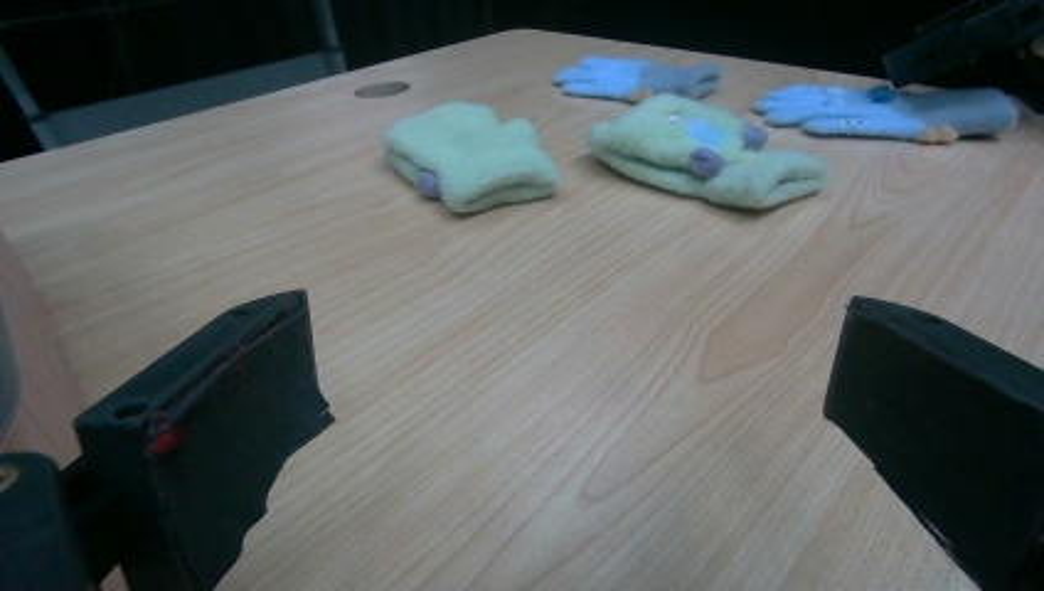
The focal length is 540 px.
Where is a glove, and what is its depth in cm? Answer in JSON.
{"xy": [614, 80], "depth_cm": 42.0}
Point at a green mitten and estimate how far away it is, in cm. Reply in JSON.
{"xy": [473, 158], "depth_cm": 28.4}
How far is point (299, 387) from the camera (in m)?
0.084
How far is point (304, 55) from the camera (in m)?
1.585
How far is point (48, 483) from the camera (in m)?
0.056
